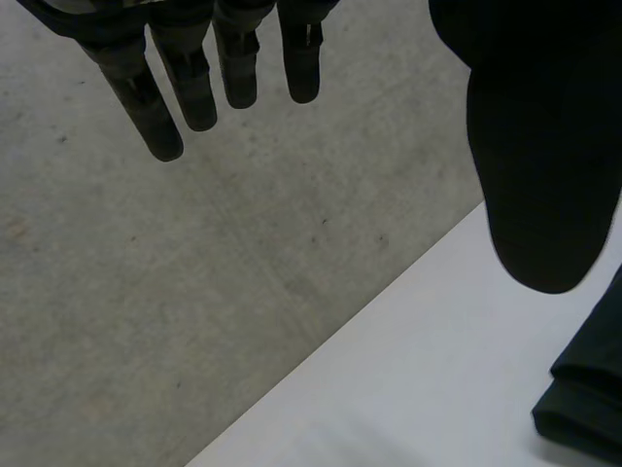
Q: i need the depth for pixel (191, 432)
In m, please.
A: I'd say 0.569m.
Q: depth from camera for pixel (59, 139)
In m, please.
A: Somewhere near 0.543m.
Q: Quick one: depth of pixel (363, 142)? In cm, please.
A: Maybe 72.5cm.
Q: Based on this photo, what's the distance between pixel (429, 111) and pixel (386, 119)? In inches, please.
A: Roughly 4.3in.
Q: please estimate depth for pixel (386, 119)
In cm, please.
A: 74.8cm or so.
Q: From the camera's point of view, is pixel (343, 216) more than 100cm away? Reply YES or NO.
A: NO
